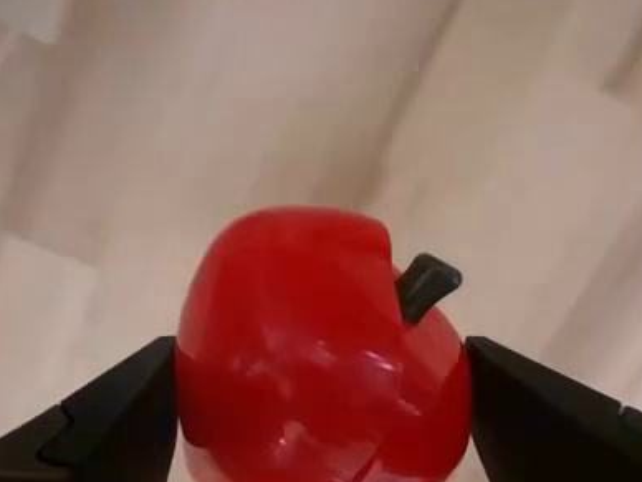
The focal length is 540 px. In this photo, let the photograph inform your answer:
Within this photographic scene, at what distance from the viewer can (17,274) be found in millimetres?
222

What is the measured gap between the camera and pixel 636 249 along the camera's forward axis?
0.835 ft

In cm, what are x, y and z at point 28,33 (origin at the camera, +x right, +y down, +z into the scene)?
(-11.4, -8.0, 20.4)

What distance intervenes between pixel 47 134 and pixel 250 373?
0.570ft

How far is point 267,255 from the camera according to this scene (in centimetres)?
9.2

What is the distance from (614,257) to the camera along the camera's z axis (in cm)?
25.4

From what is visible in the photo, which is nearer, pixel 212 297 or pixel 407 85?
pixel 212 297

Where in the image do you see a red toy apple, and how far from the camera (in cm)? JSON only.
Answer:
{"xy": [320, 378], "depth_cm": 8.4}

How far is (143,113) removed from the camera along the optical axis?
215 millimetres

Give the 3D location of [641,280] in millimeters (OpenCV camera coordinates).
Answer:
(148, 19, 258)

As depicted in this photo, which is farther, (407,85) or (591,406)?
(407,85)

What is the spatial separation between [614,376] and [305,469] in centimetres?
23.4

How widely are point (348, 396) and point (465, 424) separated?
0.025 meters

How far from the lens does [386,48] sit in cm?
22.3

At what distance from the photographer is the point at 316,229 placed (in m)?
0.096

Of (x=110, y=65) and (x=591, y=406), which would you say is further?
(x=110, y=65)

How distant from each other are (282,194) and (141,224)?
0.061m

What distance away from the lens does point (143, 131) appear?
217 millimetres
